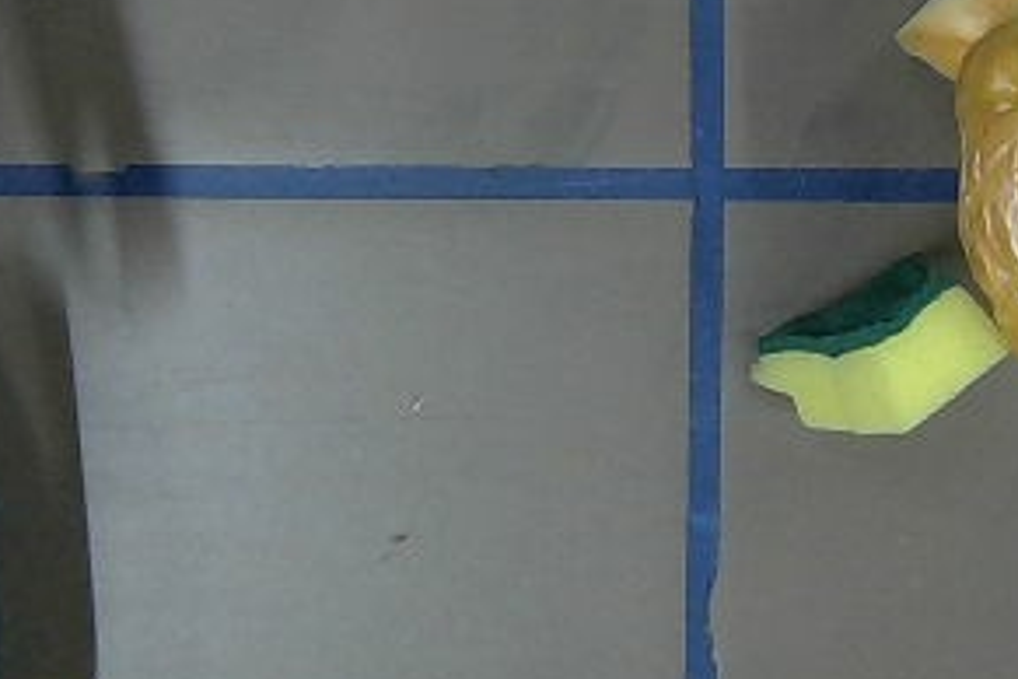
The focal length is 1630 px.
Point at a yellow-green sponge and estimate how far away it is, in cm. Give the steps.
Pixel: (883, 358)
Endpoints: (845, 299), (913, 426)
Apparent size = sqrt((913 - 845)**2 + (426 - 299)**2) = 144 px
Physical size ~ 4.3 cm
Depth = focal length * physical size / apparent size = 1630 * 4.3 / 144 = 48.7 cm
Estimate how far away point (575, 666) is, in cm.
50.0
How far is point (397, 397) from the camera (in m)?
0.490
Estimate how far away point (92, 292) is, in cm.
48.6
